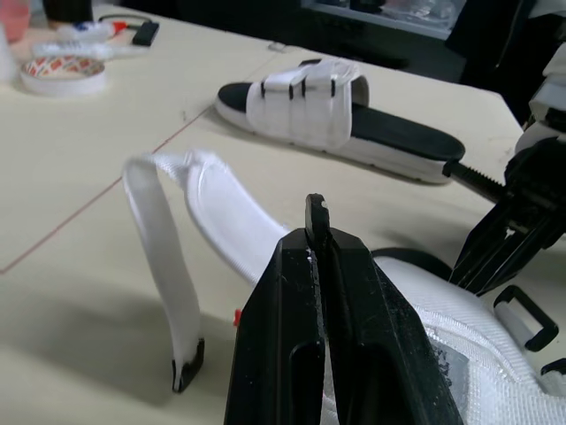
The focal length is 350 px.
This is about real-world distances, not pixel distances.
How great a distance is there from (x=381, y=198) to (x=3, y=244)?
11.06 inches

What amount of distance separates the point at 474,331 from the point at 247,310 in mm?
103

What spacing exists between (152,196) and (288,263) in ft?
0.229

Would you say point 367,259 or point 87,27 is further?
point 87,27

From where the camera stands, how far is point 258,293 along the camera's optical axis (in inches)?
2.73

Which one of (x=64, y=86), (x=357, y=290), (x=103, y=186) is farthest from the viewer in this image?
(x=64, y=86)

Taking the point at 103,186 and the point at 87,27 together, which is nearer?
the point at 103,186

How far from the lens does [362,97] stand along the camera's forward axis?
37.8cm

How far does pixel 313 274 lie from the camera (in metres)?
0.070

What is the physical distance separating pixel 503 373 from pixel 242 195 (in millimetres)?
107

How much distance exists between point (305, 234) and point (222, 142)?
28.3 centimetres

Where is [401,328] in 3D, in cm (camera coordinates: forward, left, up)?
(6.2, -2.1, -2.1)

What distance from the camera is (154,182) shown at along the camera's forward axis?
0.398ft

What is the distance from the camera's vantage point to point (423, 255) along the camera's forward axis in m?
0.248

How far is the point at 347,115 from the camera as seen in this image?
324mm

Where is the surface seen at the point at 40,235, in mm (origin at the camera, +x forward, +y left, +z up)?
(226, 161, -15)

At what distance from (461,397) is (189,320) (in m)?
0.107

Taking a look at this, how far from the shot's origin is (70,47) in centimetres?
43.7

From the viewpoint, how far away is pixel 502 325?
6.43 inches

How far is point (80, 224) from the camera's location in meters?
0.236

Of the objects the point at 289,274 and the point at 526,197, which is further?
the point at 526,197

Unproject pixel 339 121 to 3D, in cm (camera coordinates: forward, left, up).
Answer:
(32.7, -5.1, 8.6)

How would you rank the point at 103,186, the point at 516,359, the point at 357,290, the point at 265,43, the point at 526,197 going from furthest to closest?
the point at 265,43 > the point at 103,186 > the point at 526,197 > the point at 516,359 > the point at 357,290
